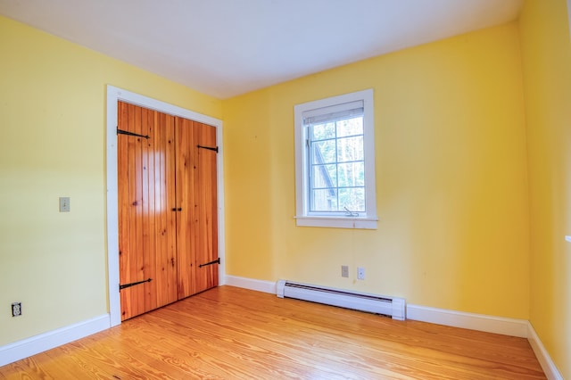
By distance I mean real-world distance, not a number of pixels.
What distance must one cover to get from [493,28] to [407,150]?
107 cm

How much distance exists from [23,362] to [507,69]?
4.02 metres

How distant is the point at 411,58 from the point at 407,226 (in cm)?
148

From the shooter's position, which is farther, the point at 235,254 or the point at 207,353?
the point at 235,254

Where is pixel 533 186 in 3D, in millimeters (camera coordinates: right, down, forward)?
(1699, -21, 1877)

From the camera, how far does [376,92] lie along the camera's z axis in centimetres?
258

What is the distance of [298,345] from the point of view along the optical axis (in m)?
2.01

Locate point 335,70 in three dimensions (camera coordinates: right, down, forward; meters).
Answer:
(0.50, -1.22, 2.79)

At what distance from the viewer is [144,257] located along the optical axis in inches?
104

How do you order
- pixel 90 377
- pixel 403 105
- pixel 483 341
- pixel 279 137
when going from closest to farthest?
1. pixel 90 377
2. pixel 483 341
3. pixel 403 105
4. pixel 279 137

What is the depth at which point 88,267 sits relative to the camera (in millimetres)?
2266

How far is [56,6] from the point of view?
1.80m

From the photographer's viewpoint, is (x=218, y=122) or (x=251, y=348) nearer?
(x=251, y=348)

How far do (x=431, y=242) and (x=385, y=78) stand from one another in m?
1.52

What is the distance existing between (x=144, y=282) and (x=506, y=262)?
3.09 metres

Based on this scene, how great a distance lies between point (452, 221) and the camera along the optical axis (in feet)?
7.37

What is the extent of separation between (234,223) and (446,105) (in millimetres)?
2599

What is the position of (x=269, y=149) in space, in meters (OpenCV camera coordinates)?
(-0.18, -0.48, 3.21)

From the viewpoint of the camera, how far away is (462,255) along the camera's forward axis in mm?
2217

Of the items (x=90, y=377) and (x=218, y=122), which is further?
(x=218, y=122)

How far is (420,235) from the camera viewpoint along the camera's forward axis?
237 cm

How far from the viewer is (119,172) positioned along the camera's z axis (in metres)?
2.47

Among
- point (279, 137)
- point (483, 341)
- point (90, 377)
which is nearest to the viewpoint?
point (90, 377)
